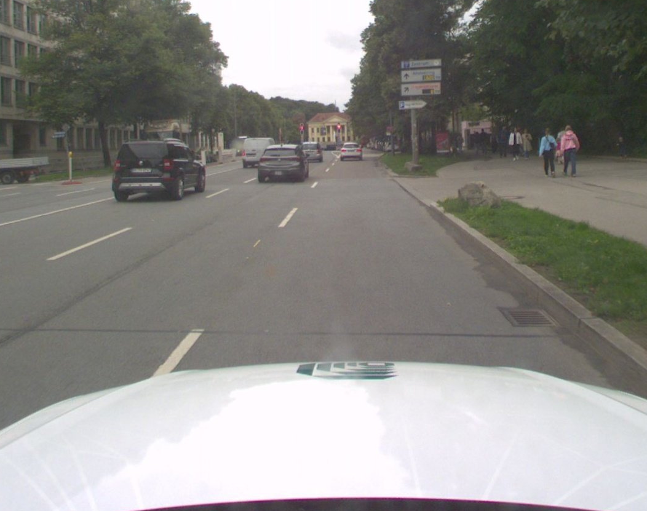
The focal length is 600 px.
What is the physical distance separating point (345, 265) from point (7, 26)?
151 feet

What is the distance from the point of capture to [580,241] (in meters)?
7.47

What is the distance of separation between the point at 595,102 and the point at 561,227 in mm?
21654

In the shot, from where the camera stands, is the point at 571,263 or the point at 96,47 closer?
the point at 571,263

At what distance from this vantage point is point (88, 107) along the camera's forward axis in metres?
39.8

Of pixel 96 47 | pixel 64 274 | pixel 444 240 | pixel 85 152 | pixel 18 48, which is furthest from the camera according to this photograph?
pixel 85 152

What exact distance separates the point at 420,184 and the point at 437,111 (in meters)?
14.0

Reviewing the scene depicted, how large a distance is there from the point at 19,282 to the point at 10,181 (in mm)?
29099

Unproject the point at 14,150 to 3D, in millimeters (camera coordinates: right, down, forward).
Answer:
(-26286, -8971, 50884)

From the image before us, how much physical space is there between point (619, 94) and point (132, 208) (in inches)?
835

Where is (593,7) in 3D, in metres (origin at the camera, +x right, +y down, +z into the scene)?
(2.33, -2.08, 4.76)

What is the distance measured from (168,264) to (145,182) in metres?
7.76

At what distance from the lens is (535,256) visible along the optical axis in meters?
6.88

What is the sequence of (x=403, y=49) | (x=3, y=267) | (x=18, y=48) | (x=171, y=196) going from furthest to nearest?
(x=18, y=48) > (x=403, y=49) > (x=171, y=196) > (x=3, y=267)

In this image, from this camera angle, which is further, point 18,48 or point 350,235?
point 18,48

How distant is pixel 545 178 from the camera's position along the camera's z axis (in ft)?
66.1

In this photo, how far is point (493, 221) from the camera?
9.54 metres

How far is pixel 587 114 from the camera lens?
27383 millimetres

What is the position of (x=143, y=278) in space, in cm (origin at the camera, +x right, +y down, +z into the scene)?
(-200, 22, 693)

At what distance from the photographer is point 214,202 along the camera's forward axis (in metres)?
16.1

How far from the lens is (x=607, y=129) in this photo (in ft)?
95.5

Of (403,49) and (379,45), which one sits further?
(379,45)

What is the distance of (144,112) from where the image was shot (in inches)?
1762
